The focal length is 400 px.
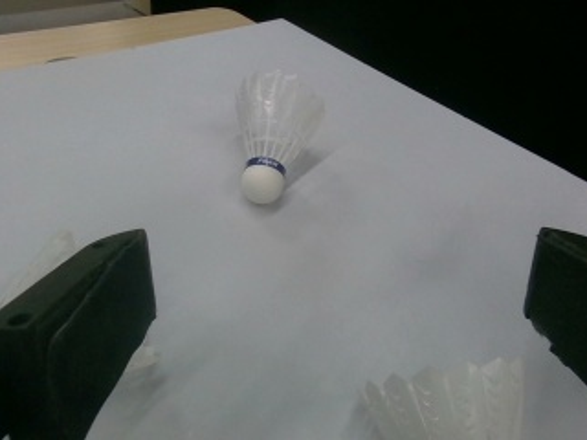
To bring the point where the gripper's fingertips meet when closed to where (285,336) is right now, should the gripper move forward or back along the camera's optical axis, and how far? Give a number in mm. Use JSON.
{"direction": "forward", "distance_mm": 77}

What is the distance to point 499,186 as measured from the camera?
31.8 centimetres

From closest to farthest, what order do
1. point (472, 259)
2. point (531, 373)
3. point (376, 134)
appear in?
point (531, 373)
point (472, 259)
point (376, 134)

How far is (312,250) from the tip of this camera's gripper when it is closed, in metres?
0.119

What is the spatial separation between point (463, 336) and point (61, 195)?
233mm

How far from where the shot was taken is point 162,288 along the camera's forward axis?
19.5 cm

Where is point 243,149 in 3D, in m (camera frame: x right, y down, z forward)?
(-0.036, -0.051, 0.286)

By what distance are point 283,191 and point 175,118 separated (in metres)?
0.106

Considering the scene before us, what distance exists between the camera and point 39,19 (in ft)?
4.082

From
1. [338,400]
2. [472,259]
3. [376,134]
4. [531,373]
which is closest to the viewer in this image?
[338,400]

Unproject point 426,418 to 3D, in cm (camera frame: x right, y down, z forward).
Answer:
(4.5, 6.8, 13.4)

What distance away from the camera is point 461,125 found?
0.378 m

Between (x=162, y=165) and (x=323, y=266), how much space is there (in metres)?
0.123

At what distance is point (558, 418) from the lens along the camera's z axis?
18.7 cm

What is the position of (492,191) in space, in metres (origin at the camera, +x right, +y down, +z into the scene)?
(0.157, -0.022, 0.310)

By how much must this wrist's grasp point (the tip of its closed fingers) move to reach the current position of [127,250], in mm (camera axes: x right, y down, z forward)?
(-43, -2, -36)

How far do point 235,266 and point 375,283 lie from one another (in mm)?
78

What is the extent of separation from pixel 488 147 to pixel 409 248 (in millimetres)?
174

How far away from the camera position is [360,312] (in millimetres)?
208

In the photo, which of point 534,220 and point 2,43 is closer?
point 534,220

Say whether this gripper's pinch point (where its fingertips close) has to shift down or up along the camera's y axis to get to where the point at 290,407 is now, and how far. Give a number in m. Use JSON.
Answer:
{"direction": "down", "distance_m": 0.072}

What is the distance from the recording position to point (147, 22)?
0.455 meters

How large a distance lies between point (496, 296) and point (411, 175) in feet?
0.361

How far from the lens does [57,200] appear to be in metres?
0.221

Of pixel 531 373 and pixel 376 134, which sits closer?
pixel 531 373

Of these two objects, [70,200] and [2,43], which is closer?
[70,200]

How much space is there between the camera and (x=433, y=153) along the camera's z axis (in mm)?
332
